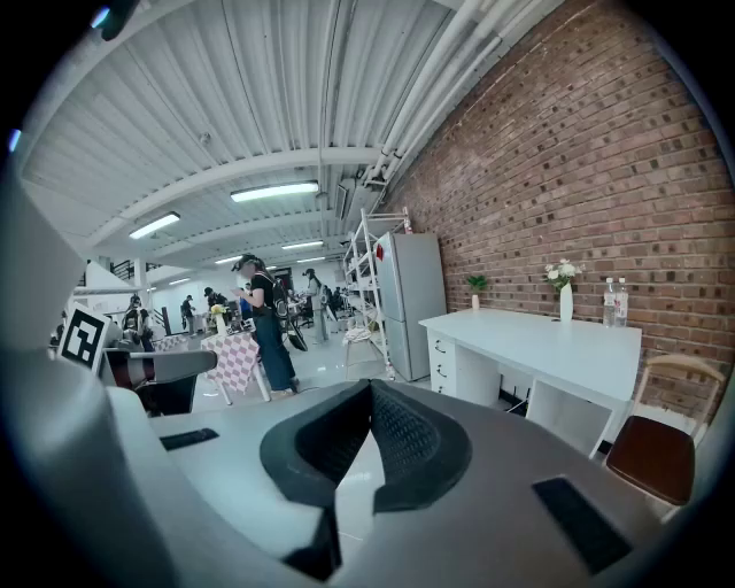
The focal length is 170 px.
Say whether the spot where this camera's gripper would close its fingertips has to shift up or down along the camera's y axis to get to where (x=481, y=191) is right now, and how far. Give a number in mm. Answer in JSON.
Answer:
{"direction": "up", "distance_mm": 873}

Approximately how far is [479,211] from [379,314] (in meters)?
1.477

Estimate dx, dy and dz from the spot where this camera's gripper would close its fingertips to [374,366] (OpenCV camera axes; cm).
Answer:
(6.9, 85.1, 202.9)

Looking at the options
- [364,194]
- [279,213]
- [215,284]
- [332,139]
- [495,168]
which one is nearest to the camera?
[495,168]

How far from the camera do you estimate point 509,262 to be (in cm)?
102.7

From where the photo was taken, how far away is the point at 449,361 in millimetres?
1043

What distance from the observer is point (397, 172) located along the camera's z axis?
2.237 metres

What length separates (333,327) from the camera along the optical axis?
422.5 cm

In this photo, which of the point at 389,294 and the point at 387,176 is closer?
the point at 389,294

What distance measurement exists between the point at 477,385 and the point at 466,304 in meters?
0.747

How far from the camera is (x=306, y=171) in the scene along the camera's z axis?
2206 mm

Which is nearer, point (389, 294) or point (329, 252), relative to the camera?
point (389, 294)

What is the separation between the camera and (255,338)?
1.583m

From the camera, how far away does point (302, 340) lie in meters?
1.874

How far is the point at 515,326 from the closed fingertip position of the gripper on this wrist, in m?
1.091

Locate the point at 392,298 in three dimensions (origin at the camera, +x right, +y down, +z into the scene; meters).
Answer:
(0.218, 0.017, 1.707)

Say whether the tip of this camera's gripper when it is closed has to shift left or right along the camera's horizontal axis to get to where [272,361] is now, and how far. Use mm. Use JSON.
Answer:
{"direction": "left", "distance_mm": 998}

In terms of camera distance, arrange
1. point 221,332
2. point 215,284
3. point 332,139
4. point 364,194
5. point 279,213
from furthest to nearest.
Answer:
1. point 215,284
2. point 279,213
3. point 364,194
4. point 332,139
5. point 221,332

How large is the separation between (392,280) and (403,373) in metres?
0.977

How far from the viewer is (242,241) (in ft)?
12.664

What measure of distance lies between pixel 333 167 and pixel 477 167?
81.10 inches

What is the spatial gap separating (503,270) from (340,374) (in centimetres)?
202.6

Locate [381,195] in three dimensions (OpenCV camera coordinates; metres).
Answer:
(0.195, -1.680, 2.669)

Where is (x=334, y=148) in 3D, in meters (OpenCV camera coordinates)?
(-0.454, -1.896, 1.820)

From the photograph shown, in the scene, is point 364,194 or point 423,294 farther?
point 364,194

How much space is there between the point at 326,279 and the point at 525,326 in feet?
14.001

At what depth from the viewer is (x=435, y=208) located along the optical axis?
1686 millimetres
